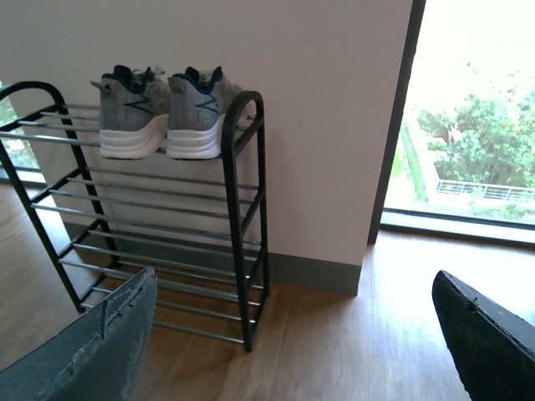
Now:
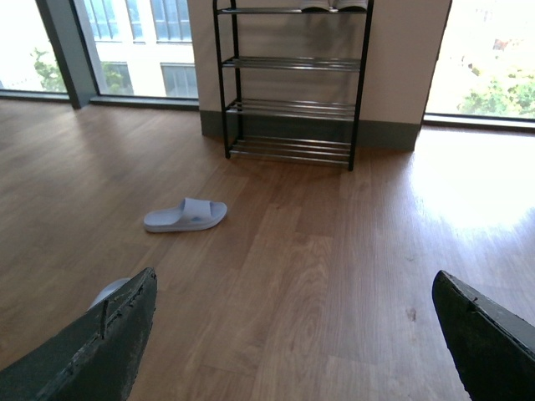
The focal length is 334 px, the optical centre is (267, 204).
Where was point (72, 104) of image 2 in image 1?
hidden
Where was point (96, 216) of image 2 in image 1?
hidden
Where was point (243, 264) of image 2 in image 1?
hidden
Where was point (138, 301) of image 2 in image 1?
on the gripper
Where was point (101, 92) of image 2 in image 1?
hidden
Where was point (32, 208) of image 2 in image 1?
hidden
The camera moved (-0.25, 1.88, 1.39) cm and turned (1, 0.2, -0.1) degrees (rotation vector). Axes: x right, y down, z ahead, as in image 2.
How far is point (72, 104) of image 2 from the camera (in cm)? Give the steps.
Match in image 1: hidden, so can't triangulate
Estimated depth ≈ 194.5 cm
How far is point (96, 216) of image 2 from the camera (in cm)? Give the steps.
Match in image 1: hidden, so can't triangulate
Estimated depth ≈ 101.6 cm
